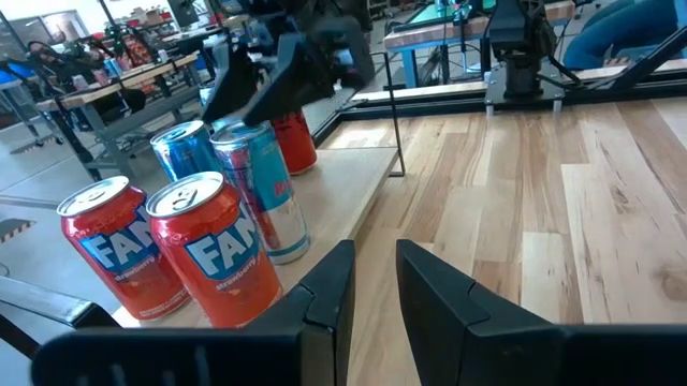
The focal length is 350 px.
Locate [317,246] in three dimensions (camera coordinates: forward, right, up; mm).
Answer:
(354, -29, -51)

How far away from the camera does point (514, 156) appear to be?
495mm

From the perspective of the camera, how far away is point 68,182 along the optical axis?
349.9 centimetres

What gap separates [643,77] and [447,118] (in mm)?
300

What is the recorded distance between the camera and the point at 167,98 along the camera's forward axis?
3533 millimetres

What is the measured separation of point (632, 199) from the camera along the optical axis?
36.6 centimetres

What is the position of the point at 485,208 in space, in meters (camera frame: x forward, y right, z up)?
(0.413, 0.167, -0.015)

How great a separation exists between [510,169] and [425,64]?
5.623 feet

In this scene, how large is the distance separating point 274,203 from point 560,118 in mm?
499

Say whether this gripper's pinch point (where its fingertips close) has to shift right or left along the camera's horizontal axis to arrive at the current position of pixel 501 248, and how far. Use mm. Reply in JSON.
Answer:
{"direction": "right", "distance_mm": 149}

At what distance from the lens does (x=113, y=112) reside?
3119 mm

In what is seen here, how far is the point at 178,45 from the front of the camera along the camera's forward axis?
3547 millimetres

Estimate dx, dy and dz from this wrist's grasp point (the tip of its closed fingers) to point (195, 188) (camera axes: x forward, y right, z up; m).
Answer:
(0.127, -0.112, 0.025)

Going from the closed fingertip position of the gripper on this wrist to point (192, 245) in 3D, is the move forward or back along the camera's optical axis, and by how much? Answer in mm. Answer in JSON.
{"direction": "forward", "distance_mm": 112}

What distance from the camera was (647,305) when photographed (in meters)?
0.267

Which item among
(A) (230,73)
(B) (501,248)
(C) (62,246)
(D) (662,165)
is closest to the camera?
(A) (230,73)

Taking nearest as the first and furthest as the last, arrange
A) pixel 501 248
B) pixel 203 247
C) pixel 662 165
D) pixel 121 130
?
pixel 203 247
pixel 501 248
pixel 662 165
pixel 121 130

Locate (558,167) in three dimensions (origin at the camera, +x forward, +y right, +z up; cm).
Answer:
(44.6, 27.5, 3.7)

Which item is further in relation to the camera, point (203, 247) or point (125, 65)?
point (125, 65)

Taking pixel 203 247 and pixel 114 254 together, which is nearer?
pixel 203 247

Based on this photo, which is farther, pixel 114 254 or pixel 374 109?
pixel 374 109

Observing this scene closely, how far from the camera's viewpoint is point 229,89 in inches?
12.37

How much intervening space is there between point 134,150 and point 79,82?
2.457 ft

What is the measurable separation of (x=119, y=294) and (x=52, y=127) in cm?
415.7

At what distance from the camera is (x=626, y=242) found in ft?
1.055

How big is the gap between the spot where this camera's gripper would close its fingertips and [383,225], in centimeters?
32.3

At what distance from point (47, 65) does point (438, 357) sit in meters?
3.814
